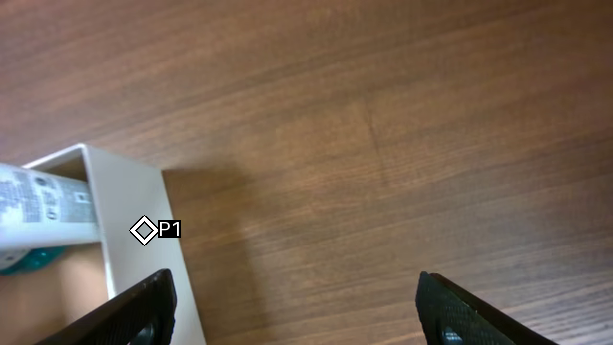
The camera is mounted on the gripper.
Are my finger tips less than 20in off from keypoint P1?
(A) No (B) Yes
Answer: (B) Yes
